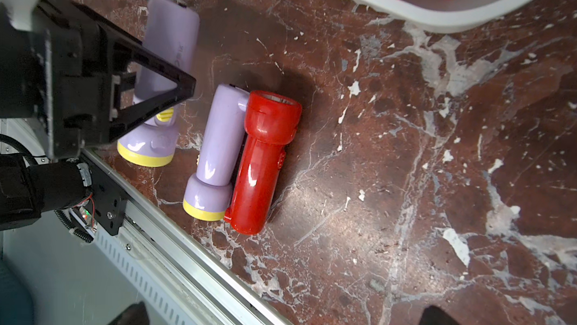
**Question:** Reading the photo as a north-up map, which of the lilac flashlight near <169, 37> or the red flashlight near <262, 167> would you reach first when walking in from its northern edge?
**Answer:** the lilac flashlight

**Question:** Would moving the gripper leftward in the image take it from the red flashlight near <262, 167> toward the lilac flashlight near <169, 37>?
**Answer:** yes

**Question:** Suppose the planner mirrors the frame horizontally. Which side, left or right, holds the lilac flashlight near <169, 37>?
**Answer:** right

